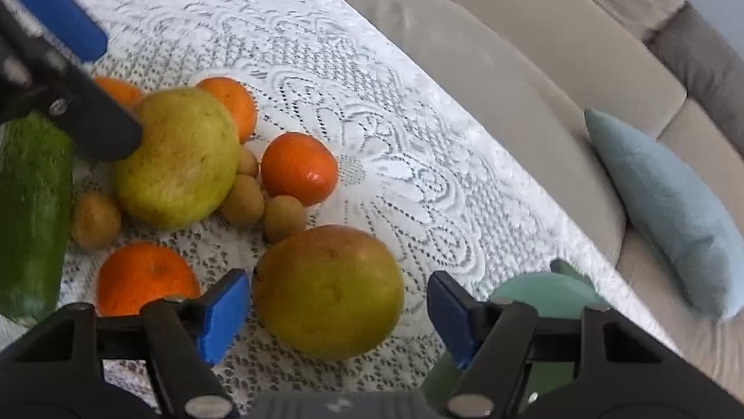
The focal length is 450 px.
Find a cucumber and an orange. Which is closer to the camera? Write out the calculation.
Cucumber: pixel (35, 181), depth ≈ 15.0 cm
Orange: pixel (299, 168), depth ≈ 24.9 cm
Compare the depths: 15.0 < 24.9
Closer: cucumber
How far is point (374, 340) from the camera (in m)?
0.183
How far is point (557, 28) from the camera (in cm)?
109.7
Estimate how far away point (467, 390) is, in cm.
6.2
